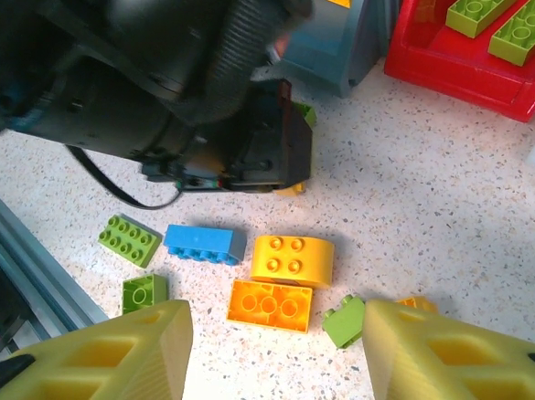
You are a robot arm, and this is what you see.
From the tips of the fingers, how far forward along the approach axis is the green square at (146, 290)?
Around 16.6 centimetres to go.

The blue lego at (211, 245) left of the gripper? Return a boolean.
True

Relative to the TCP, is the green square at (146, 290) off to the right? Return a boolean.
False

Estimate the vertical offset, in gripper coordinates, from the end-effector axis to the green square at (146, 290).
It's 14.5 centimetres down.

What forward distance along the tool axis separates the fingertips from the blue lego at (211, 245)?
Estimated 17.1 centimetres.

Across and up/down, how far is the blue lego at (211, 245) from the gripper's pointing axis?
It's 5.0 centimetres left and 10.1 centimetres down.

